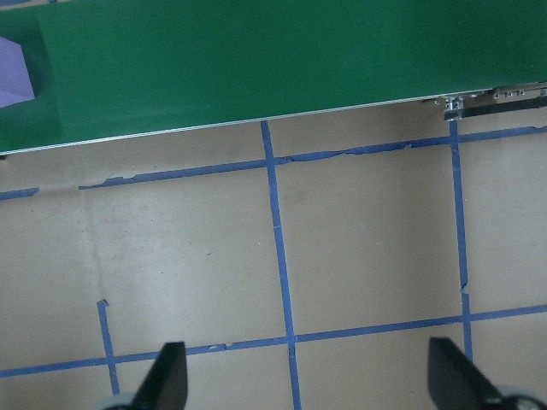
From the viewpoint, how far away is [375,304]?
532 mm

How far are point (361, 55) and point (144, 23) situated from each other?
232 millimetres

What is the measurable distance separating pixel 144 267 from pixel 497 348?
490 millimetres

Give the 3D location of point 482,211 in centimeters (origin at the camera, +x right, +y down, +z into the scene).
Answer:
(27.1, 0.9, 52.0)

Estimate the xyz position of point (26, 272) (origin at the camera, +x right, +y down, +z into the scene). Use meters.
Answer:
(-0.332, 0.090, 0.524)

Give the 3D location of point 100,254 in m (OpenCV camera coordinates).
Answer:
(-0.233, 0.066, 0.522)

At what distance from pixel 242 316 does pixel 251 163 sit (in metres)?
0.206

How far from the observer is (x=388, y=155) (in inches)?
20.13

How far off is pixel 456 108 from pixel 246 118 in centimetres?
24.7

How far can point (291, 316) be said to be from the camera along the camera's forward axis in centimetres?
53.3

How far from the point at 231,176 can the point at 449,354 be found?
1.341 feet

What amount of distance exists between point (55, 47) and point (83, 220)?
0.214 m

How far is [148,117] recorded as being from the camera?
0.422 m

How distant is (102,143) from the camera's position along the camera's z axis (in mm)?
507

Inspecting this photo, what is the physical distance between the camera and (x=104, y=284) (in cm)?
52.7

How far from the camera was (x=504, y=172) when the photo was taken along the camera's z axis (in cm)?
51.5

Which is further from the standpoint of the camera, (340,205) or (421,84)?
(340,205)

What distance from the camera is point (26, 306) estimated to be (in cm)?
52.9

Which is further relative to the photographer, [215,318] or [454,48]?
[215,318]

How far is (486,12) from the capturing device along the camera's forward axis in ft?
1.393
